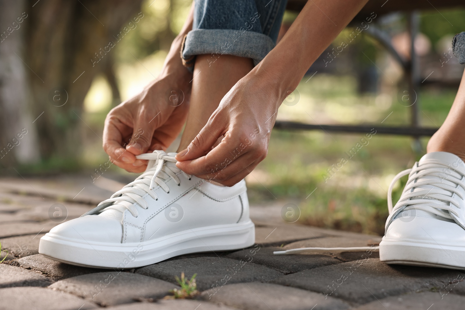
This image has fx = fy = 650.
Please, the length of the rubber sole located at x=148, y=248 in metres? -> 0.266
Measure the white sneaker located at x=154, y=221 for me, longest side. [metres] -> 0.274
